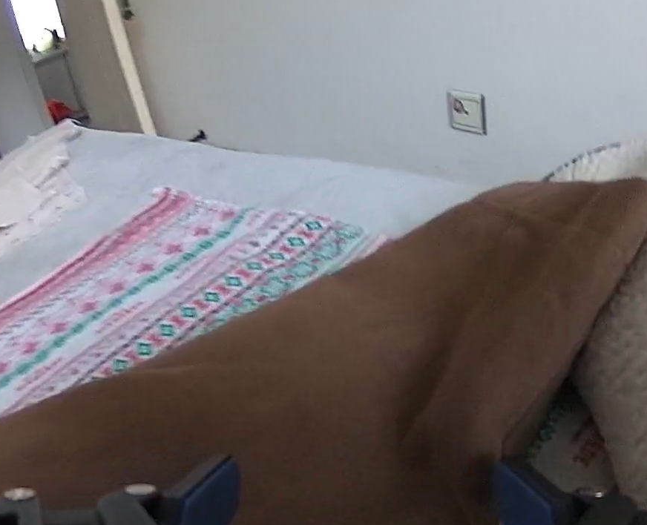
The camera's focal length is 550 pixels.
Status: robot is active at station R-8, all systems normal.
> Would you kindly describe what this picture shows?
A brown cloth and a colourful patterned cloth lie across a bed beside a pale wall, with the gripper's blue-tipped jaws at the bottom edge.
> If I'm looking through this camera, how far away is the spot at pixel (150,16) (cm)? Reply in plain English.
Close to 166.6 centimetres.
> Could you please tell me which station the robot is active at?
Station R-8
> Give the depth of the point seen at (432,4) relative to the camera. Report lengths in cm. Reply in plain English.
Looks like 99.7 centimetres.
> Depth to the spot at pixel (311,410), please. Report lengths in cm. Reply in plain English.
That's 18.3 centimetres.
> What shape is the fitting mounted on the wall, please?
The fitting on the wall is square.
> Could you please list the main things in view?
Bed, brown cloth, patterned cloth, wall fitting, pillow, gripper jaws
